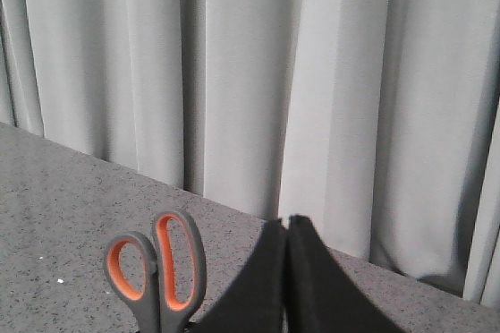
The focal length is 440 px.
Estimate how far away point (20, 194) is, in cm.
57.3
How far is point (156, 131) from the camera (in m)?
0.605
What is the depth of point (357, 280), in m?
0.503
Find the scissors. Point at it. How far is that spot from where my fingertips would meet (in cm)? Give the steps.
Where the fingertips would meet: pixel (292, 251), depth ≈ 11.7 cm
Scissors: pixel (162, 315), depth ≈ 29.2 cm
Ahead = object depth - fingertip depth = 29.2 - 11.7 = 17.5 cm
Right of the fingertips ≈ -8.5 cm
Down from the fingertips ≈ 8.9 cm
Straight-line distance = √(ahead² + right² + down²) = √(17.5² + (-8.5)² + 8.9²) = 21.4 cm
